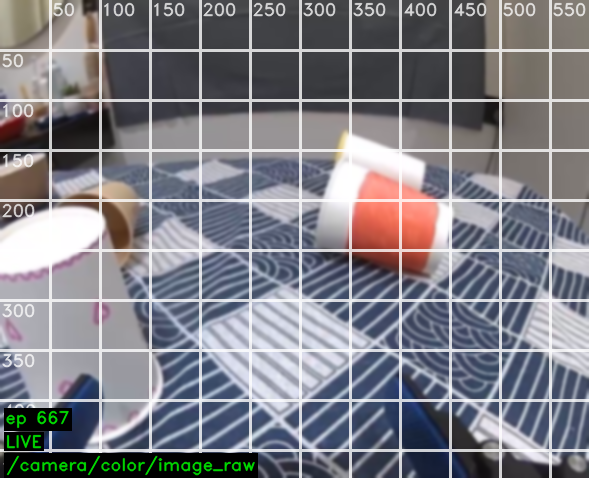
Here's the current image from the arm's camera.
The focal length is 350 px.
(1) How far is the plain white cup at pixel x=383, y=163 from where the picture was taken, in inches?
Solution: Around 13.3 in.
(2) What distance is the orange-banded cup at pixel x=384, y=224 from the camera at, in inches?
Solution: Around 9.2 in.
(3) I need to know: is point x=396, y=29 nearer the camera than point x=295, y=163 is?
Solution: No.
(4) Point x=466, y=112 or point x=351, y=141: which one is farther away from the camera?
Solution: Point x=466, y=112.
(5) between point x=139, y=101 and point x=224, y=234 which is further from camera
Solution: Point x=139, y=101.
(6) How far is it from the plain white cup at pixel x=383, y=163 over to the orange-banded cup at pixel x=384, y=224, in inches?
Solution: Around 5.0 in.
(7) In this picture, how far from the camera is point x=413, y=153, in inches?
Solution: Around 39.4 in.
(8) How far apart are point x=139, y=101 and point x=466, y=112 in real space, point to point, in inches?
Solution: Around 39.4 in.
